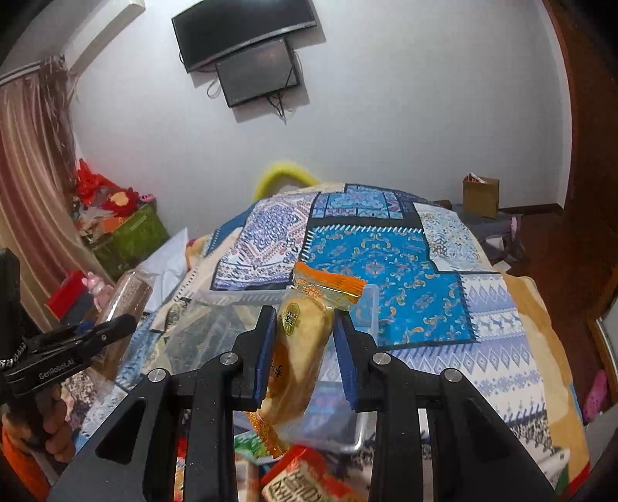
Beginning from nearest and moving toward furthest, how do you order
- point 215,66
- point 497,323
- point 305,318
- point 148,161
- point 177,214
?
point 305,318 → point 497,323 → point 215,66 → point 148,161 → point 177,214

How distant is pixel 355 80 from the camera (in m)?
0.94

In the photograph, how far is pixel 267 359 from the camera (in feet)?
0.28

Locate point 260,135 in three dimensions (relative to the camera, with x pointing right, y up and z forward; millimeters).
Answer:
(-224, 660, 1176)

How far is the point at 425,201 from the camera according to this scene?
20.67 inches

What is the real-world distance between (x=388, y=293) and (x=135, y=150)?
5.832 feet

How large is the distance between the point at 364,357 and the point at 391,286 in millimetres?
253

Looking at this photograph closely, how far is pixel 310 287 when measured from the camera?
5.14 inches

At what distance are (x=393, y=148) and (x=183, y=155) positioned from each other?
1.25m

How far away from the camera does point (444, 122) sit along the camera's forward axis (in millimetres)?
970

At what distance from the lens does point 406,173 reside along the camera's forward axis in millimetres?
1196

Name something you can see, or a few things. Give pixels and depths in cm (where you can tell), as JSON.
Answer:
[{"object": "clear bin", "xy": [219, 328]}, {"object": "orange-wrapped cake", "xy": [304, 328], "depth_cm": 11.0}, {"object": "packets", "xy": [301, 475]}]

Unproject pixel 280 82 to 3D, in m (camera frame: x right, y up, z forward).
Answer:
(-0.105, 0.837, 0.924)

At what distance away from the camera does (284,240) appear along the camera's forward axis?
1.522 ft

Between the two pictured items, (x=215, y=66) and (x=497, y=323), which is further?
(x=215, y=66)

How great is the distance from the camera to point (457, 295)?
0.27 metres

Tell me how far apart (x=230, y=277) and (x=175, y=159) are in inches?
49.91

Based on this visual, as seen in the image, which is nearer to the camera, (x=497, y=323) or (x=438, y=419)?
(x=438, y=419)
